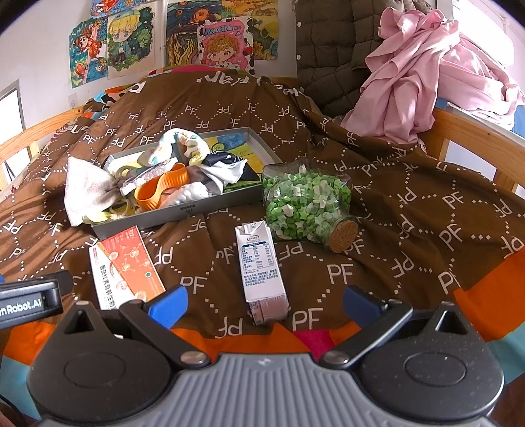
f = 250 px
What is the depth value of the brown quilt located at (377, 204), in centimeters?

I'd say 32.8 cm.

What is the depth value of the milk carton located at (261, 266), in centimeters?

I'd say 25.2 cm.

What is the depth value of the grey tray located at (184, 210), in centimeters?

I'd say 37.3 cm.

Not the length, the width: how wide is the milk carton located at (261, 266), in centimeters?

The milk carton located at (261, 266): about 3.9 cm.

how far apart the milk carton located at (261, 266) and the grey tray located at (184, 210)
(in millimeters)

I'd say 186 mm.

